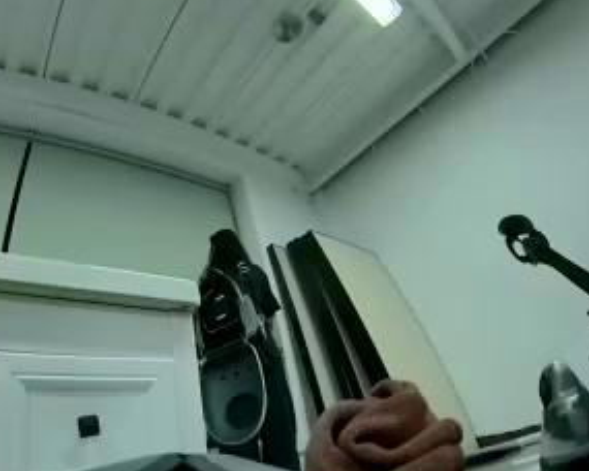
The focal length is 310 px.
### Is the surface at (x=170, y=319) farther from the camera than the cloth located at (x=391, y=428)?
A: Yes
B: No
A

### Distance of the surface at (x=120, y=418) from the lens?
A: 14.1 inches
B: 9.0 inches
A

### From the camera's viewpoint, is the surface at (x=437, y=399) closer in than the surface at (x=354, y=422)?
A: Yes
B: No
B

